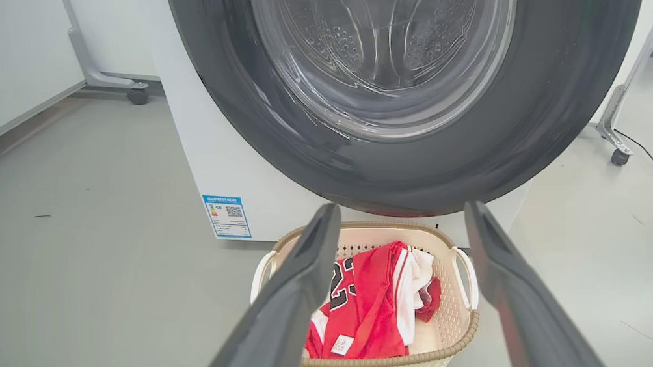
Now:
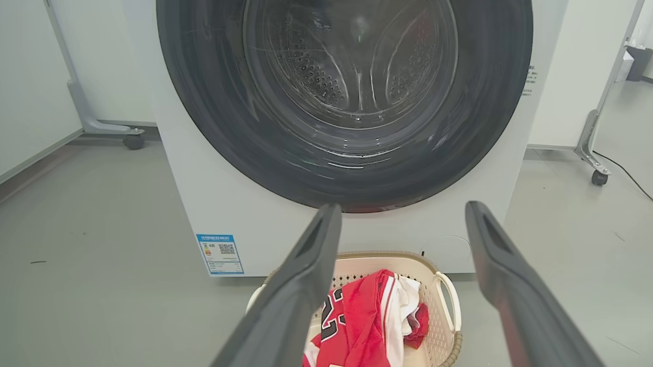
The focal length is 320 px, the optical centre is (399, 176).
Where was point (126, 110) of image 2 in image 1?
[129, 63]
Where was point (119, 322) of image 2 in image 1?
[125, 281]
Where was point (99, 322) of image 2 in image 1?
[104, 281]
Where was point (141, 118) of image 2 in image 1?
[144, 71]
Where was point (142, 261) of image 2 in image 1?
[147, 221]
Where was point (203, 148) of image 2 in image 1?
[209, 105]
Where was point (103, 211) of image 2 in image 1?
[107, 167]
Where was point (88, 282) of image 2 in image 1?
[92, 239]
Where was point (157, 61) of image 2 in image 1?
[158, 4]
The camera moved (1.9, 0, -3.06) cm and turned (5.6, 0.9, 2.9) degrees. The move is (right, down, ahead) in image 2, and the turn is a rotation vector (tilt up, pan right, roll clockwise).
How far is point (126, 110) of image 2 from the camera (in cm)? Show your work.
In image 1: (129, 63)
Lens distortion: too large to triangulate
Depth by eye ~ 95.5 cm
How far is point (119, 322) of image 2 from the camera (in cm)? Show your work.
In image 1: (125, 281)
Lens distortion: too large to triangulate
Depth by eye ~ 48.9 cm
